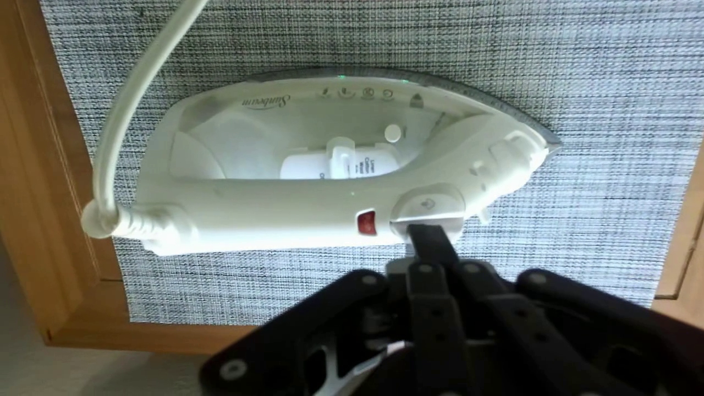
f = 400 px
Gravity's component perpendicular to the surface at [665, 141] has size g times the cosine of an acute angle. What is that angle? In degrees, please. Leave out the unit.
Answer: 2
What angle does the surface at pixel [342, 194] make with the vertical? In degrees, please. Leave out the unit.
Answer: 41
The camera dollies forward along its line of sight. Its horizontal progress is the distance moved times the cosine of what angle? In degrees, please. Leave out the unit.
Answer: 66
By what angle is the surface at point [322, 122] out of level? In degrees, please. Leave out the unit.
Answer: 7
